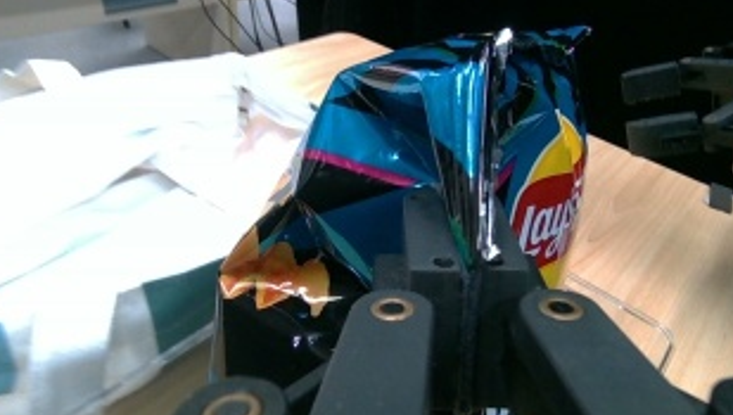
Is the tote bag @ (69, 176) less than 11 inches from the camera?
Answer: No.
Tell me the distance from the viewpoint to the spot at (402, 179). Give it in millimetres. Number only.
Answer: 123
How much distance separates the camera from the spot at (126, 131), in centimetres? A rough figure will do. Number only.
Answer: 38
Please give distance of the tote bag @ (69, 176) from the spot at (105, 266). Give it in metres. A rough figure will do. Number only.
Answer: 0.07
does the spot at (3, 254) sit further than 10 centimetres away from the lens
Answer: Yes.
